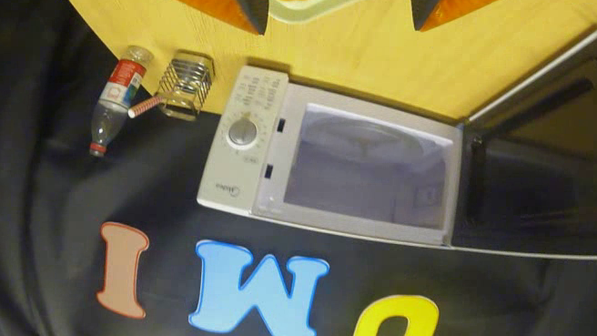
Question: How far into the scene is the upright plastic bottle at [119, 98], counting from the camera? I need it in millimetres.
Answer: Close to 411 millimetres.

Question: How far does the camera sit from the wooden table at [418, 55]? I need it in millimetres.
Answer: The depth is 325 millimetres.

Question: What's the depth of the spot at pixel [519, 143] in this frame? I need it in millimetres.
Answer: 321 millimetres from the camera.

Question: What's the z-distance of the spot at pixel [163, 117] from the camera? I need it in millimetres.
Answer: I'd estimate 695 millimetres.

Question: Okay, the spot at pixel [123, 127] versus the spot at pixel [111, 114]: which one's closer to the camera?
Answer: I'd say the spot at pixel [111, 114].

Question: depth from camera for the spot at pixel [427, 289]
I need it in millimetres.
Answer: 753 millimetres or so.

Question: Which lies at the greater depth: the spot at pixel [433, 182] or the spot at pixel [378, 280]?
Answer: The spot at pixel [378, 280] is deeper.

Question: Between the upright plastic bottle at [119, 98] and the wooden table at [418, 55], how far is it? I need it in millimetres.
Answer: Around 452 millimetres.

